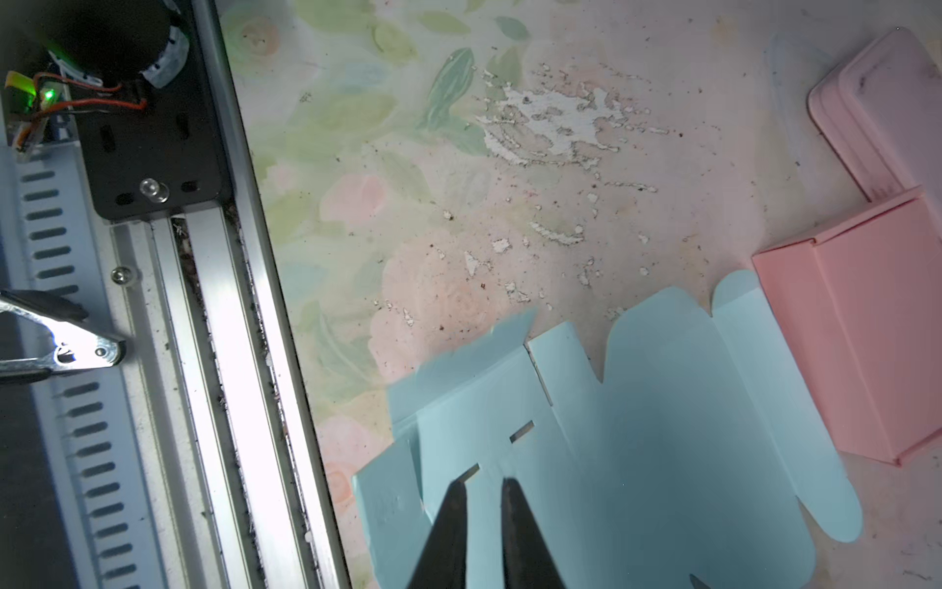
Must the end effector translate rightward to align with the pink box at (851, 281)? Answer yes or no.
yes

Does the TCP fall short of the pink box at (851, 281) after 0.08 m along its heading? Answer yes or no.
yes

